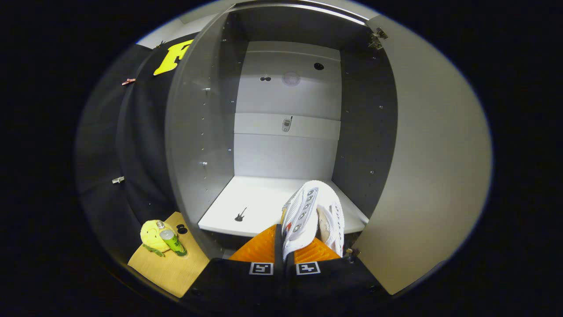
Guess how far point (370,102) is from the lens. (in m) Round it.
Approximately 0.27 m
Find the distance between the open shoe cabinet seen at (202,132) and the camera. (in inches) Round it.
Approximately 9 in
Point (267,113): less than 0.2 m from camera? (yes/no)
No
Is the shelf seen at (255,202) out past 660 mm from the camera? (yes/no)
No
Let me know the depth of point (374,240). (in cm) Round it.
Approximately 20 cm
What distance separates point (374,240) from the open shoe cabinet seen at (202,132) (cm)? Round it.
Approximately 40 cm
